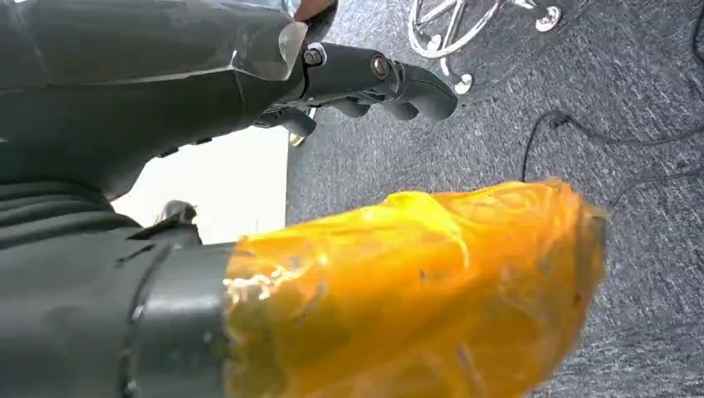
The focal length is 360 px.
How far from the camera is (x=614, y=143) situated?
1.033 ft

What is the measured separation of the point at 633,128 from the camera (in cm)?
30.5

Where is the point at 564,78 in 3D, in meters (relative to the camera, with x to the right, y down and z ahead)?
(0.210, -0.125, 0.359)

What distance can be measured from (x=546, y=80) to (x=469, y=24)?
13.8cm

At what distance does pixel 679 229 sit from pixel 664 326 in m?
0.076

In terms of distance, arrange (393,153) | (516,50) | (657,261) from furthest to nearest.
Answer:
(393,153), (516,50), (657,261)

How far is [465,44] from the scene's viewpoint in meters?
0.448

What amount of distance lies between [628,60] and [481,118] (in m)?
0.152

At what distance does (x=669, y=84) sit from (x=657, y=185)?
8.5cm

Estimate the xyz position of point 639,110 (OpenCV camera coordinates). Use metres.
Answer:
(0.243, -0.078, 0.303)

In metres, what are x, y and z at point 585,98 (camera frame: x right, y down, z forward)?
(0.219, -0.099, 0.340)

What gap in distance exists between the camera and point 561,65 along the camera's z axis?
363 mm

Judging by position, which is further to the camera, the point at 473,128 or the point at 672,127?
the point at 473,128

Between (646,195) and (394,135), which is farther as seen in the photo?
(394,135)

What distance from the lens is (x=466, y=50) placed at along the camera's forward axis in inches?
18.42

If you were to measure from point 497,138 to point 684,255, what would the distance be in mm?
203

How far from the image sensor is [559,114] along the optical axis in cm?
35.8

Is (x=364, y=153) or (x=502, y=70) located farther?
(x=364, y=153)

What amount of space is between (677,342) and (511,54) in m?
0.320

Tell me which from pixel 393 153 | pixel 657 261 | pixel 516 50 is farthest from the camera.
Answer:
pixel 393 153

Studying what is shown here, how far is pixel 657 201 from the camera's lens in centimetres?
28.5

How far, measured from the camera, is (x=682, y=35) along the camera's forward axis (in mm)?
288

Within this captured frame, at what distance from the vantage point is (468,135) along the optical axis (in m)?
0.446
